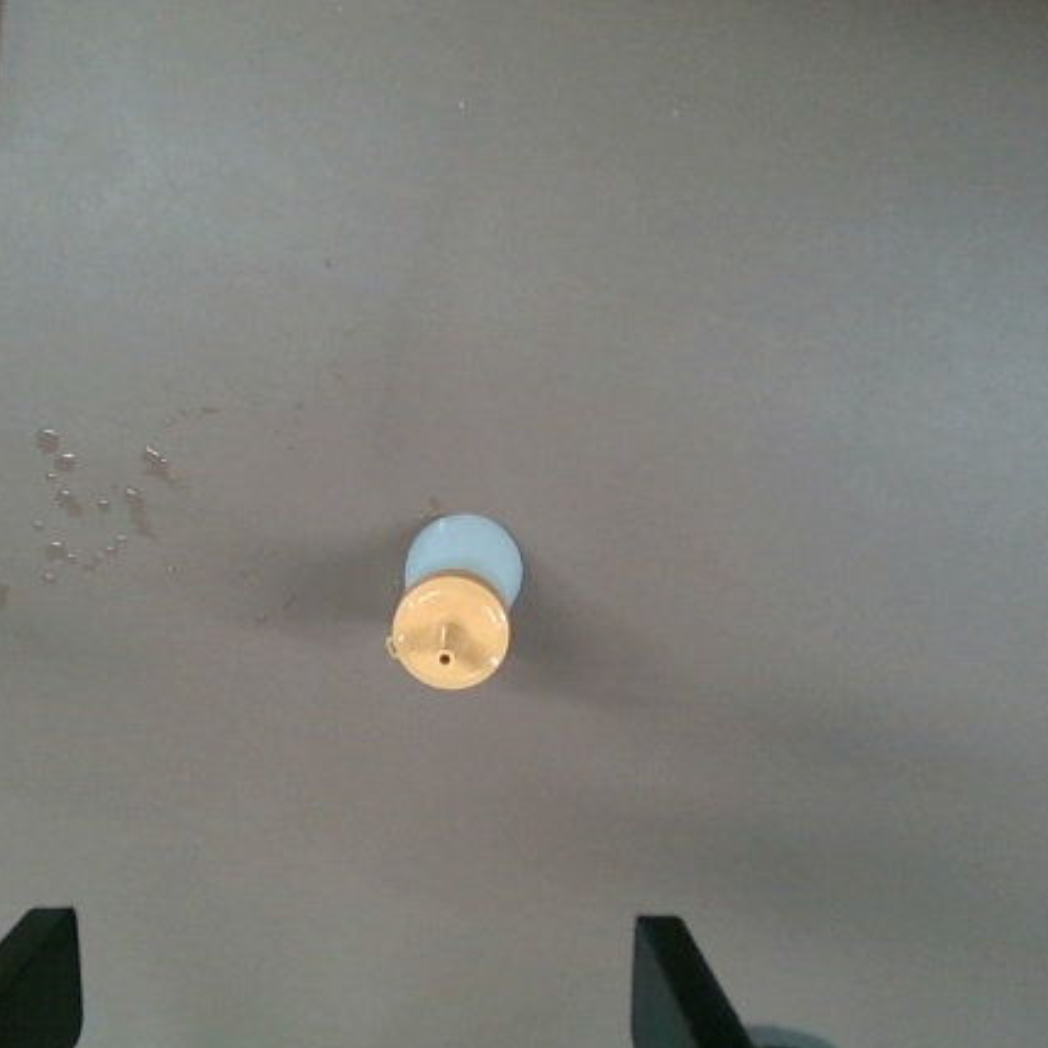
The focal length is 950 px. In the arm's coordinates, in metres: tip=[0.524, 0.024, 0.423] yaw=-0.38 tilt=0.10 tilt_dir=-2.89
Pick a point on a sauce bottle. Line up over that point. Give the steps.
Sauce bottle: pixel (455, 609)
Spot straight below the gripper: (444, 619)
Error right in the image ≈ 0.005 m
Error up in the image ≈ 0.004 m
Image right, in the arm's axes = (cos(yaw), sin(yaw)) = (cos(-0.38), sin(-0.38)) = (0.929, -0.371)
Image up, in the arm's axes = (-sin(yaw), cos(yaw)) = (0.371, 0.929)
Move = error right × image right + error up × image up = 0.005 × (0.929, -0.371) + 0.004 × (0.371, 0.929) = (0.006, 0.002) m
New position = tip + move = (0.524, 0.024) + (0.006, 0.002) = (0.530, 0.026) m
Distance to move = √(0.006² + 0.002²) = 0.006 m
Lined up already (within 0.02 m)? 0.006 < 0.02, so yes
